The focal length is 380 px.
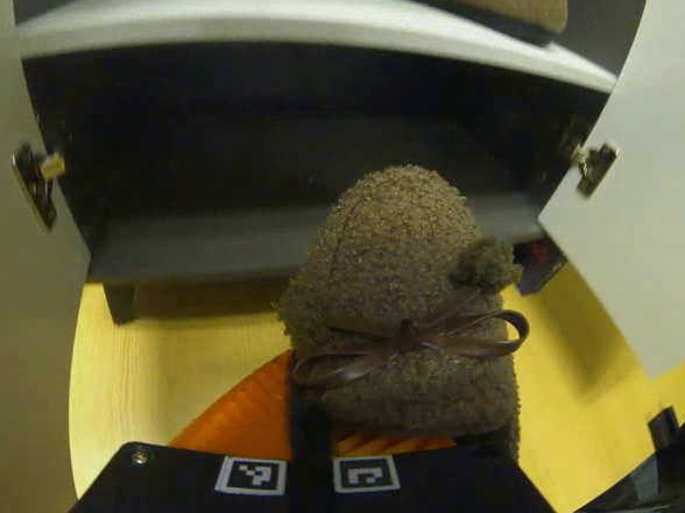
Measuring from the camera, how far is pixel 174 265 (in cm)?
28.1

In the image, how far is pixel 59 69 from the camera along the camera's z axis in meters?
0.18

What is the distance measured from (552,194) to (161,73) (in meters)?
0.54

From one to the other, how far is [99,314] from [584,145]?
21.96 inches

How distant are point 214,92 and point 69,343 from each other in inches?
16.41

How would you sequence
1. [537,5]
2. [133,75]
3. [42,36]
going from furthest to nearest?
[133,75]
[537,5]
[42,36]

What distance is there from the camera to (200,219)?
322mm

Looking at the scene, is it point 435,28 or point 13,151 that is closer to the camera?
point 13,151

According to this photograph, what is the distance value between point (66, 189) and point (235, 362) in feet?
0.80

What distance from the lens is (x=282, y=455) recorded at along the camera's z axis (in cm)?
8.8

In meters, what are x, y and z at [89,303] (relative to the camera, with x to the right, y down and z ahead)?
(-0.283, 0.072, 0.350)

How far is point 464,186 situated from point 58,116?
42.5 cm

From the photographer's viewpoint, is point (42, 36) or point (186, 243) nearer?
point (42, 36)

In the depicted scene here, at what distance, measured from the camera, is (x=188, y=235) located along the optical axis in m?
0.31

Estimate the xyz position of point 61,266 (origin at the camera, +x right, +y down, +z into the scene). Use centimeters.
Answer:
(-19.0, 1.6, 20.2)

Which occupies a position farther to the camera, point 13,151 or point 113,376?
point 113,376

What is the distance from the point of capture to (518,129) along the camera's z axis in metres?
0.43

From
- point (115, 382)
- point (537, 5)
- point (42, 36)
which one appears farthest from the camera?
point (115, 382)

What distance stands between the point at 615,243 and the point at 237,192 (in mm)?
388

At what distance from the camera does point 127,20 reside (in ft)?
0.47

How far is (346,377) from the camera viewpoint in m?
0.11

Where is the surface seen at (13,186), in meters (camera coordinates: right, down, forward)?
(-0.178, -0.035, 0.140)

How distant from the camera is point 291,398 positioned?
0.12 metres
